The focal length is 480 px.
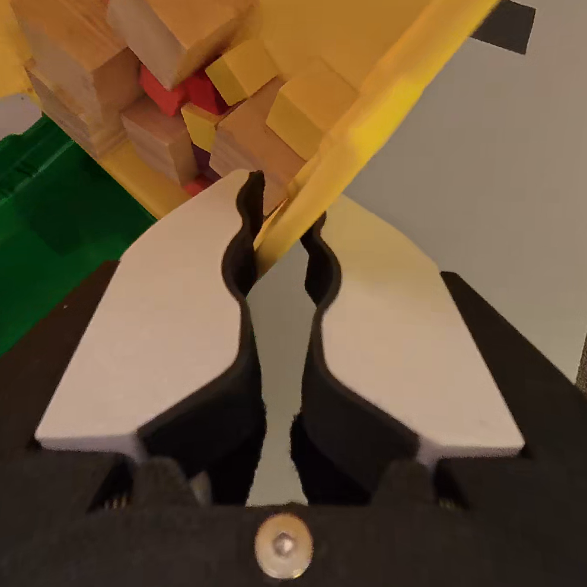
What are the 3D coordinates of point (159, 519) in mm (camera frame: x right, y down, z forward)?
(-14, 23, 55)

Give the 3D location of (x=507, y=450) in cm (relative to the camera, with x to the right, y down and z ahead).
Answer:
(2.8, 1.9, 6.8)

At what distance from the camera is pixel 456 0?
7.9 cm

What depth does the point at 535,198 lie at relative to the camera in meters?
0.435

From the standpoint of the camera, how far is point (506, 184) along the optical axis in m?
0.433

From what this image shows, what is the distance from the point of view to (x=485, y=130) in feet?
1.405

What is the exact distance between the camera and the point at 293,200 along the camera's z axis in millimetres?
103

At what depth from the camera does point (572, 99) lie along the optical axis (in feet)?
1.412

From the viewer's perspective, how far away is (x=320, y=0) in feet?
0.482

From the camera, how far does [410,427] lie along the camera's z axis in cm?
6.9

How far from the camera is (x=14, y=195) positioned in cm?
36.9
